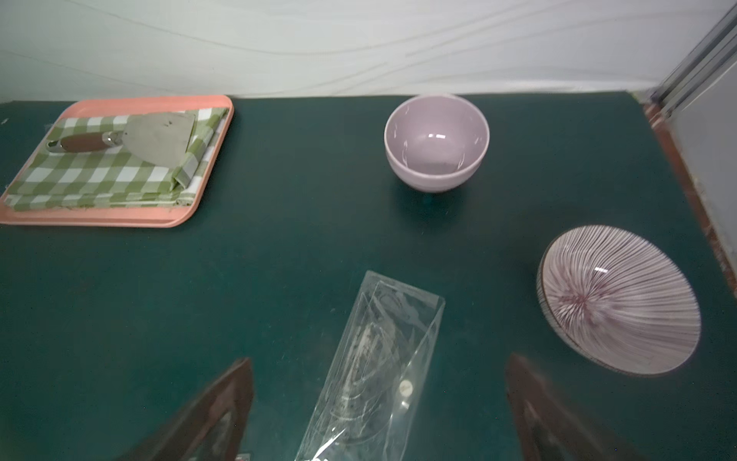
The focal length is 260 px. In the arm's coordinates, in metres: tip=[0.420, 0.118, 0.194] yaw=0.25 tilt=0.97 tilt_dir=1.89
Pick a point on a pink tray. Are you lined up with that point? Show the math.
Pink tray: at (170, 216)
Going straight down, the gripper lands at: (394, 375)
Error right in the picture ≈ -0.301 m
Error up in the picture ≈ 0.174 m
Picture right, in the arm's axes = (cos(yaw), sin(yaw)) = (cos(0.25), sin(0.25)) = (0.969, 0.247)
Picture up, in the arm's axes = (-sin(yaw), cos(yaw)) = (-0.247, 0.969)
Move = error right × picture right + error up × picture up = -0.301 × (0.969, 0.247) + 0.174 × (-0.247, 0.969) = (-0.335, 0.094) m
New position = tip + move = (0.420, 0.118) + (-0.335, 0.094) = (0.085, 0.212) m
Length of the move = √((-0.335)² + 0.094²) = 0.348 m
Lined up (within 0.02 m)? 0.348 ≥ 0.02, so no
